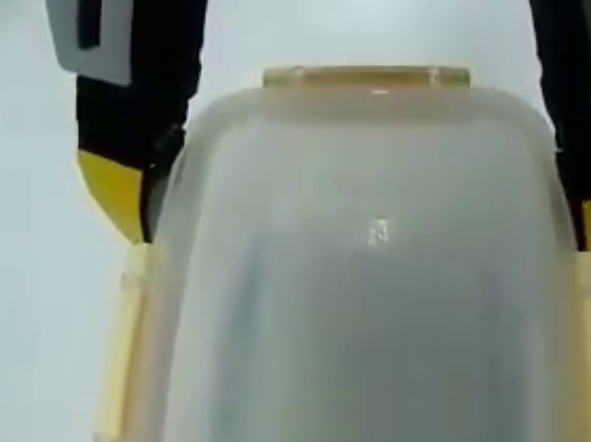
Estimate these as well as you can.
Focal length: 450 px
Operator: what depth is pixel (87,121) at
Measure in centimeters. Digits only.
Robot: 10.5
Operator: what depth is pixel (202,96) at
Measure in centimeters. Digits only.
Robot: 25.4
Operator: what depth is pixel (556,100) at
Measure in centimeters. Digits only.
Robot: 7.6
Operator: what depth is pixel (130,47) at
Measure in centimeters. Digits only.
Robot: 8.5
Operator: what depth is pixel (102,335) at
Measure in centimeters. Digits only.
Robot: 19.0
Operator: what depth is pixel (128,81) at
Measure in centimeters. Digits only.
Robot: 9.2
